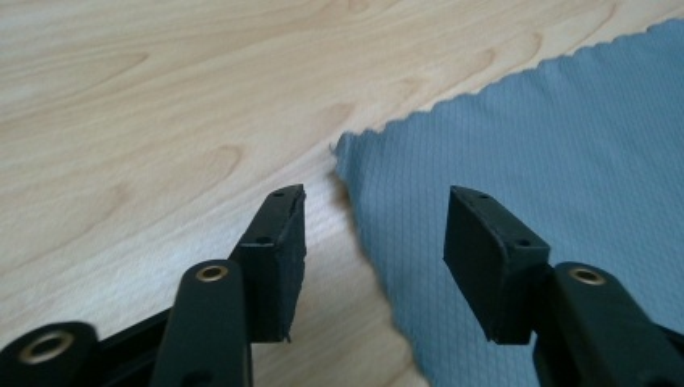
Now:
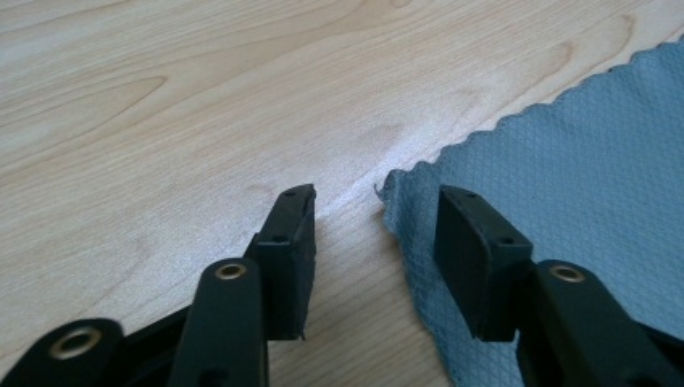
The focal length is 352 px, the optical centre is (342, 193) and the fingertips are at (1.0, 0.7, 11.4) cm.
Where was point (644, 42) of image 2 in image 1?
[548, 54]
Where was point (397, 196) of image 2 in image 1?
[347, 153]
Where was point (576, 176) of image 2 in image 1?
[494, 149]
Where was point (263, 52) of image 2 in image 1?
[237, 40]
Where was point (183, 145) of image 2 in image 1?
[161, 111]
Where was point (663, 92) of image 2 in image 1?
[561, 91]
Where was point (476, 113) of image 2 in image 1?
[416, 98]
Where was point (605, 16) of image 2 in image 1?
[520, 32]
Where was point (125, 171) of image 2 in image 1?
[106, 130]
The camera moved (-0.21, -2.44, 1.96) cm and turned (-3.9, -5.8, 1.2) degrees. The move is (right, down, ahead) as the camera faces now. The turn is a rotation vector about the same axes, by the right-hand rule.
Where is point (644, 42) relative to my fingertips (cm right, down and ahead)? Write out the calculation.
In image 1: (548, 54)
Lens distortion: small
With the camera's turn undone = (548, 54) rotated by (3.9, 5.8, -1.2) degrees = (603, 9)
Shift in x = 603 - 644 = -41 px
Pixels from centre = 603 - 342 = 261 px
Depth = (focal length * move right - pixels from centre * move ahead) / shift = (352 * (-0.21) - 261 * 1.96) / (-41) = (-73.92 - 511.56) / (-41) = -585.48 / (-41) = 14.3 cm
Right of the camera = (x - centre x) * depth / focal length = (644 - 342) * 14.3 / 352 = 12.3 cm
Down from the camera = (y - centre y) * depth / focal length = (42 - 193) * 14.3 / 352 = -6.1 cm
Offset = (right, down, depth) - fingertips = (12.3, -6.1, 14.3) - (1.0, 0.7, 11.4) = (11.3, -6.8, 2.9) cm
Would closing now pinch that exact spot? no
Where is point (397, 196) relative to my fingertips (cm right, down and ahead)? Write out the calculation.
In image 1: (347, 153)
Lens distortion: small
With the camera's turn undone = (347, 153) rotated by (3.9, 5.8, -1.2) degrees = (382, 128)
Shift in y = 128 - 196 = -68 px
Pixels from centre = 128 - 193 = -65 px
Depth = (focal length * move down - pixels from centre * move ahead) / shift = (352 * (-2.44) - (-65) * 1.96) / (-68) = (-858.88 - (-127.4)) / (-68) = -731.48 / (-68) = 10.8 cm
Right of the camera = (x - centre x) * depth / focal length = (397 - 342) * 10.8 / 352 = 1.7 cm
Down from the camera = (y - centre y) * depth / focal length = (196 - 193) * 10.8 / 352 = 0.1 cm
Offset = (right, down, depth) - fingertips = (1.7, 0.1, 10.8) - (1.0, 0.7, 11.4) = (0.7, -0.6, -0.6) cm
Would closing now pinch that exact spot? yes
